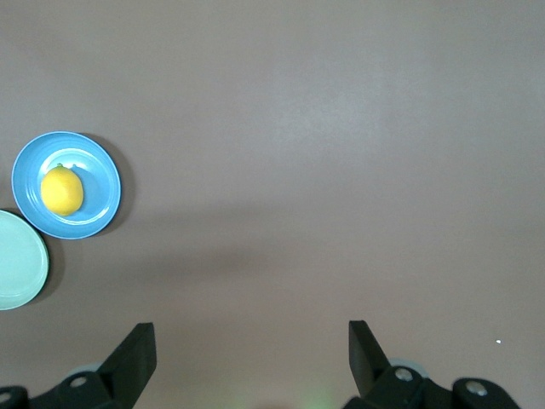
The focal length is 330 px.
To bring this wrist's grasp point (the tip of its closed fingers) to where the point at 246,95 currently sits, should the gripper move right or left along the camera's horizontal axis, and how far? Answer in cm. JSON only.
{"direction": "left", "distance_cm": 4.0}

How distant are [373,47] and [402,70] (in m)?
0.066

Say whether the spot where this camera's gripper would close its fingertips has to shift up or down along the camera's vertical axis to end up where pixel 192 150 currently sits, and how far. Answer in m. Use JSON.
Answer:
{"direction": "up", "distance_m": 0.162}

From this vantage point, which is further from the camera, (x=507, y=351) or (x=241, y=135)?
(x=507, y=351)

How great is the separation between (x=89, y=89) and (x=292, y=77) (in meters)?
0.368

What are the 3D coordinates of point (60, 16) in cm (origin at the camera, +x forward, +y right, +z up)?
(57.6, -37.7, 33.4)

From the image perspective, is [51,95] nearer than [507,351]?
Yes

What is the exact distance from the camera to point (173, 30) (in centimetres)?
57.7

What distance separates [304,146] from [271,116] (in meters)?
0.081

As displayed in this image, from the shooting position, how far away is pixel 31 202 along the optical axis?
608 mm

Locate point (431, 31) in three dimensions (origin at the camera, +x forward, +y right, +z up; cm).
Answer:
(57.2, 27.5, 30.6)

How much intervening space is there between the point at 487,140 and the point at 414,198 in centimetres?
16.8

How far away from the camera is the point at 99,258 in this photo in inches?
25.18

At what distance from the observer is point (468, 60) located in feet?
1.899

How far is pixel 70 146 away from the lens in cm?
60.0

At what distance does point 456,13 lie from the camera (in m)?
0.567

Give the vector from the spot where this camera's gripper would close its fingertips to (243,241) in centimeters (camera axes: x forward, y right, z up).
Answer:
(46.7, -4.8, -0.8)

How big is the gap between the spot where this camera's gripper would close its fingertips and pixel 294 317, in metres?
0.516

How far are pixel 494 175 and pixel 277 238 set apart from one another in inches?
16.59

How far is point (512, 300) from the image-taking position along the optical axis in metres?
0.643

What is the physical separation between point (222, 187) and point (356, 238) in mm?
270

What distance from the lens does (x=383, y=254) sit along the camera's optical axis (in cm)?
63.2

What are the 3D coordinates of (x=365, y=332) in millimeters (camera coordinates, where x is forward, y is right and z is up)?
(134, 37, -52)

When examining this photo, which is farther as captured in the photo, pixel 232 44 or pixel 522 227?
pixel 522 227

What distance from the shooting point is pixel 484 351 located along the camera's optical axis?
2.160 ft
